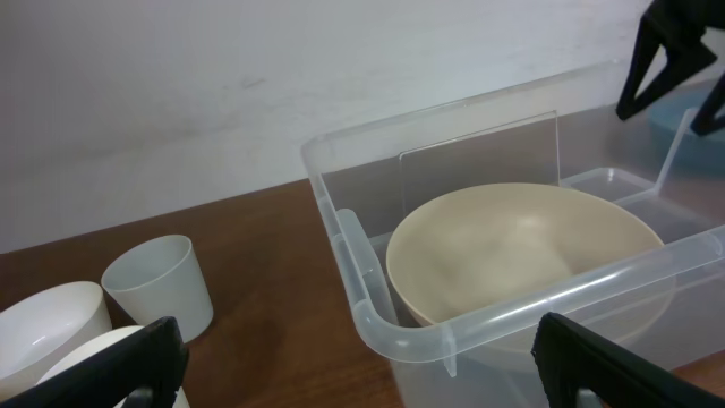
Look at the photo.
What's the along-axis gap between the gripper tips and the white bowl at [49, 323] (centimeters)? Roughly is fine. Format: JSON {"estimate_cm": 21}
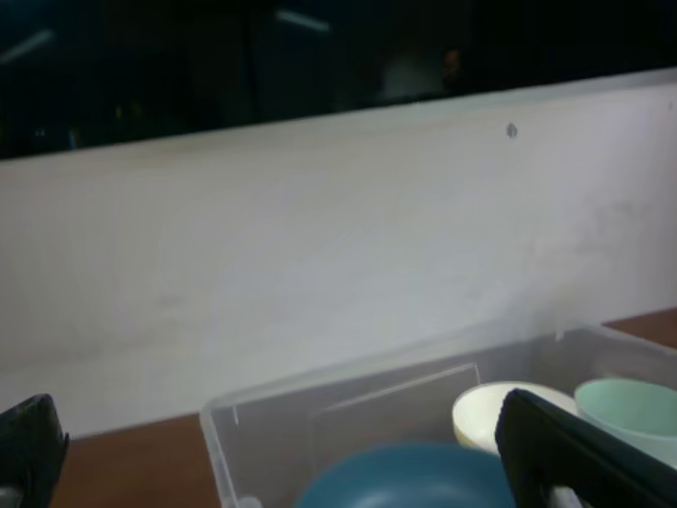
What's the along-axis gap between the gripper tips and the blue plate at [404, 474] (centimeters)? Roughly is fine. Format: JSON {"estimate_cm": 20}
